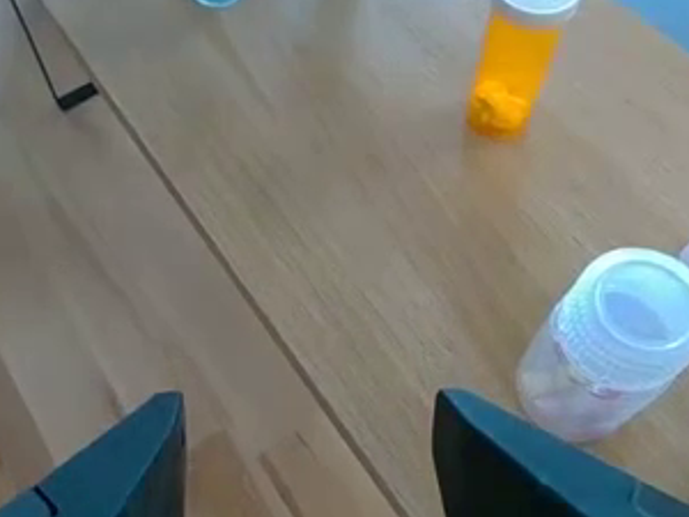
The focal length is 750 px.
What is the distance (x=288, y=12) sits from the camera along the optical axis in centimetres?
31.5

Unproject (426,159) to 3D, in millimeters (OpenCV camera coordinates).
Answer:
(29, -36, 279)

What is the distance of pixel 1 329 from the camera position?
1.297ft

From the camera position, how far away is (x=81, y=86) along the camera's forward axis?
1.574 feet

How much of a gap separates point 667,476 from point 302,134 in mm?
166

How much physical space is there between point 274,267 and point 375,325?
1.57 inches

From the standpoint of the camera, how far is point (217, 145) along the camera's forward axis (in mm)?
280

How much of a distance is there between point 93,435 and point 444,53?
249 mm

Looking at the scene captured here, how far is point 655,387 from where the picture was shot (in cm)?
19.2

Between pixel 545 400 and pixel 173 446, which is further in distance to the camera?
pixel 545 400

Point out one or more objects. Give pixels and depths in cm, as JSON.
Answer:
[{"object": "orange bottle", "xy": [524, 47], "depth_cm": 24.6}, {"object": "shelf", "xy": [260, 201], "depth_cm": 26.8}]

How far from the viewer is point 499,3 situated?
0.777 ft

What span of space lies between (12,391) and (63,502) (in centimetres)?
34.9

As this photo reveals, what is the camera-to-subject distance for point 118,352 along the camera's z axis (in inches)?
15.42

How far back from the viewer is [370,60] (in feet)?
0.992

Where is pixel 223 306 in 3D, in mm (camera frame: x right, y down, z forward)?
(-67, 27, 408)

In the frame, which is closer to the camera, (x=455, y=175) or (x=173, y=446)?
(x=173, y=446)
